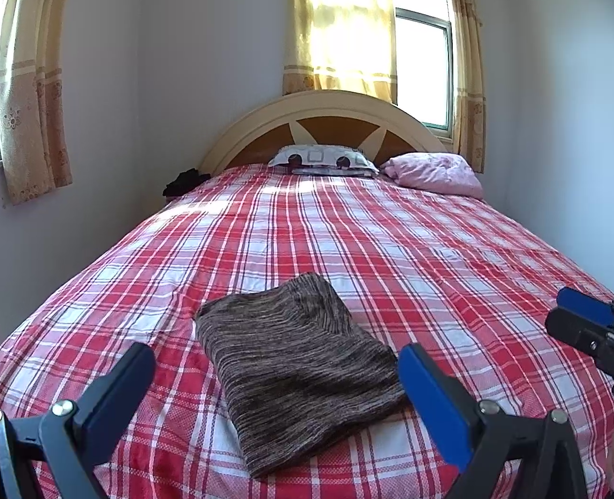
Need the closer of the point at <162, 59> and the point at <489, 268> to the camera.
the point at <489, 268>

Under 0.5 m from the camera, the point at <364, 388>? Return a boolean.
true

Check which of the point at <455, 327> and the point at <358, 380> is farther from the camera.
the point at <455, 327>

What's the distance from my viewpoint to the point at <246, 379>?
0.266 m

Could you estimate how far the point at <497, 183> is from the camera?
2.029 m

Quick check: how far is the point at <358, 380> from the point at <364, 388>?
0.013 m

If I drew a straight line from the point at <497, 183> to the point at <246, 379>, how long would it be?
2.521 m

